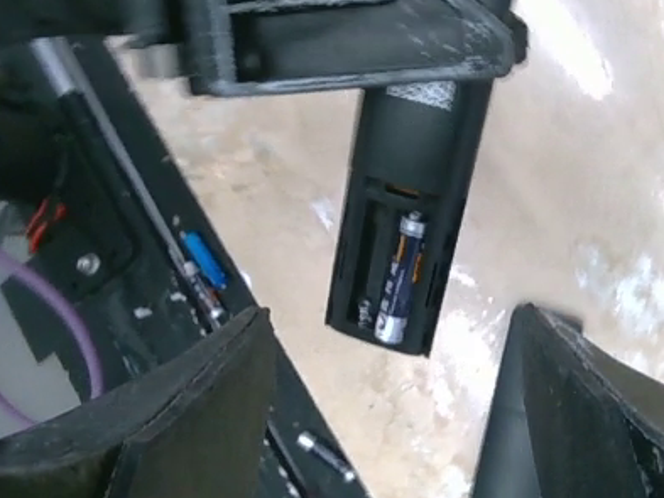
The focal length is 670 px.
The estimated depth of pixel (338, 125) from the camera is 405 mm.
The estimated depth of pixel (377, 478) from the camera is 394 mm.
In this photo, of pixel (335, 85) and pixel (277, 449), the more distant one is pixel (277, 449).
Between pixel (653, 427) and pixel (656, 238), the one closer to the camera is pixel (653, 427).
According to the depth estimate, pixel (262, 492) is 422 mm from the camera.
